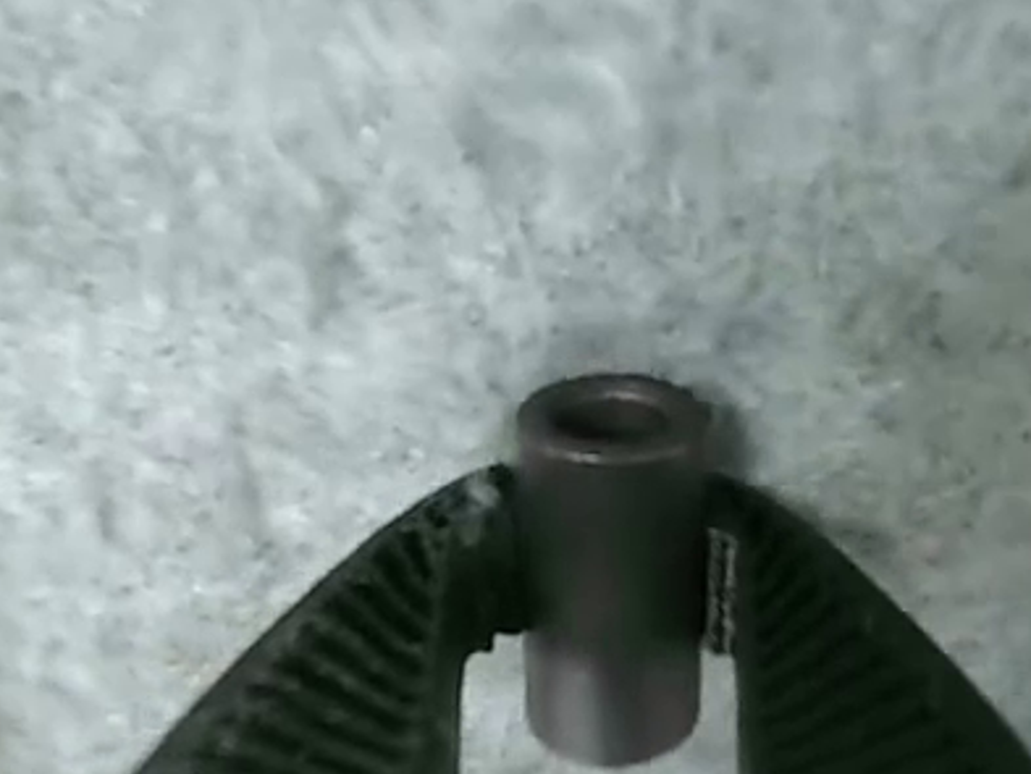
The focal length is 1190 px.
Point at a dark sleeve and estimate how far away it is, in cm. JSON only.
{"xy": [615, 557], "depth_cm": 10.5}
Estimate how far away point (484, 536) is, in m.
0.109
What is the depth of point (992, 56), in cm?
10.0
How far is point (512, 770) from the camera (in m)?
0.138
